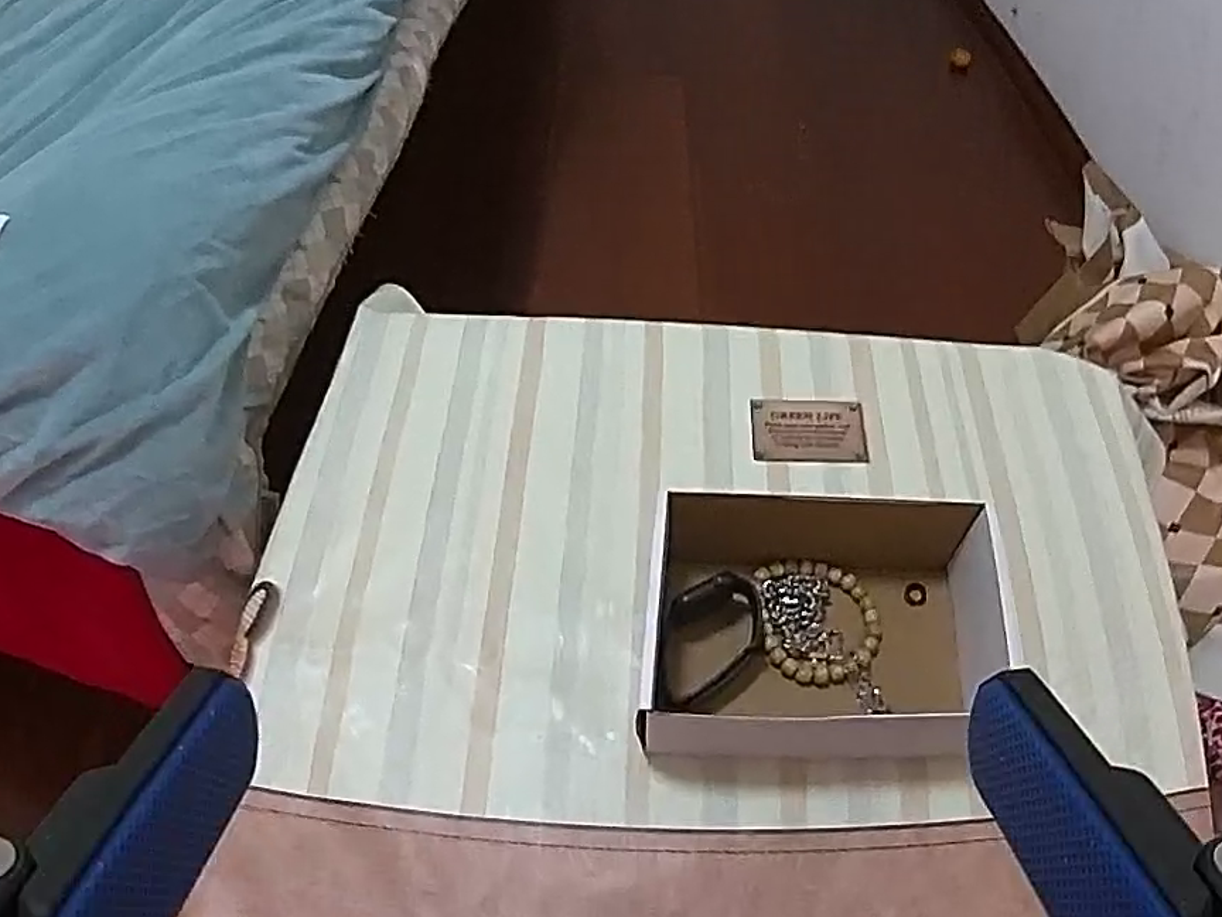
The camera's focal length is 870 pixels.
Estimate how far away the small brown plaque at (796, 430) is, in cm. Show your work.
True size ≈ 7.5 cm
Endpoints: (753, 430), (864, 430)
Size in pixels = 864 − 753 = 111 px
Depth = focal length × true size ÷ size in pixels = 870 × 7.5 ÷ 111 = 58.8 cm
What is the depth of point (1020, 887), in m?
0.366
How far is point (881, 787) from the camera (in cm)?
40.9
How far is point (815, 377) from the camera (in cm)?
57.8
